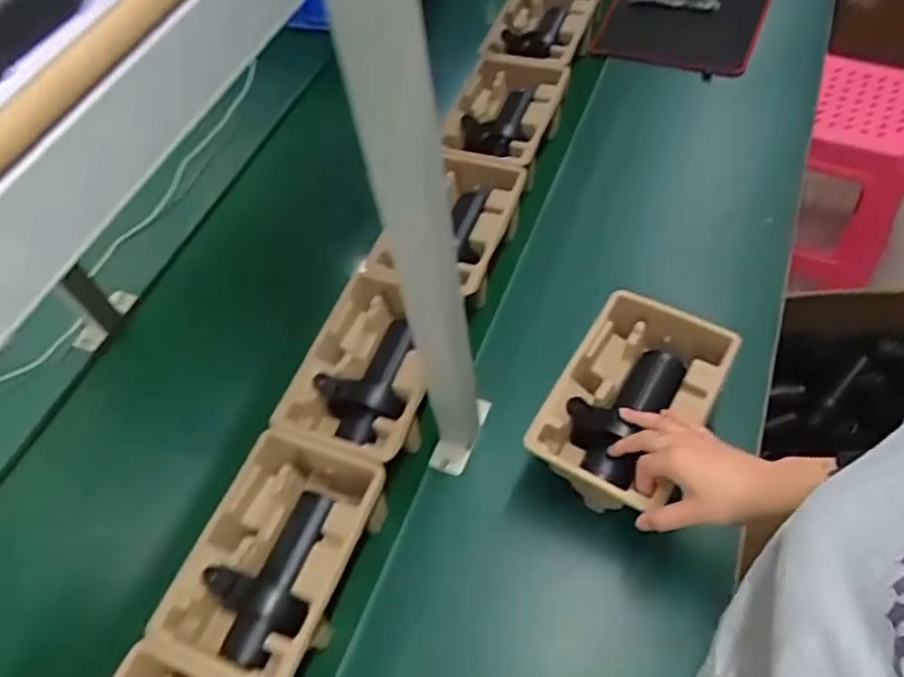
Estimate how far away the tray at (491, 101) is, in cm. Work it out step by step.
Edges: (458, 96), (553, 119)
Physical span ≈ 14.8 cm
Apparent span = sqrt((553 - 458)^2 + (119 - 96)^2) = 98 px
Focal length ≈ 670 px
Depth = focal length * physical span / apparent span = 670 * 14.8 / 98 = 101.2 cm
